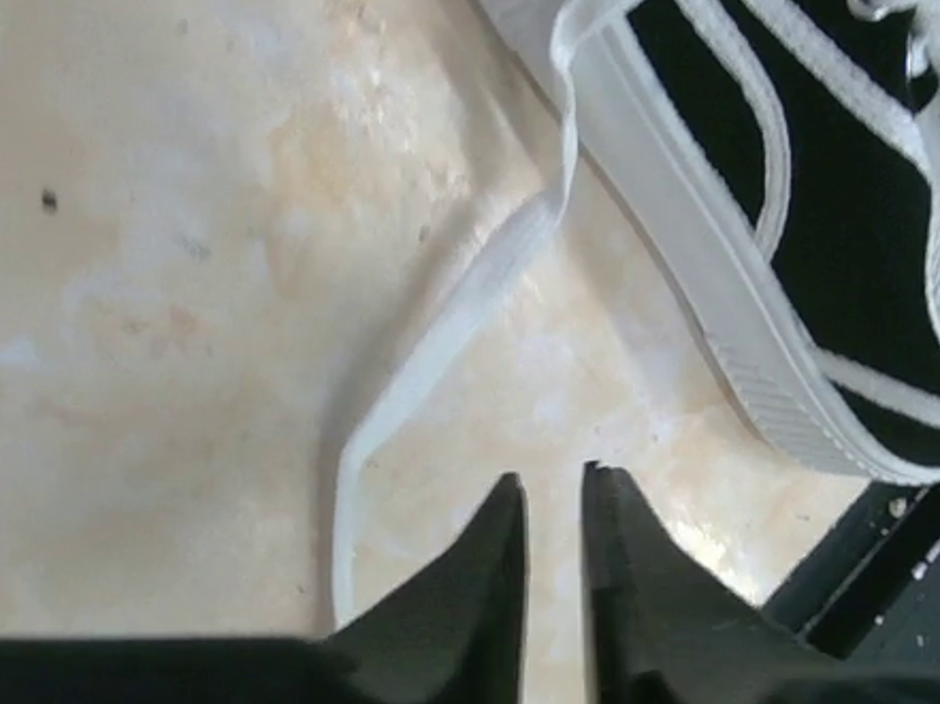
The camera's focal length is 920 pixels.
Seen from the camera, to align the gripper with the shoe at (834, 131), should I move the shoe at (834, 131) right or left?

left

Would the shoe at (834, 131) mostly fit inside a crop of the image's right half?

yes

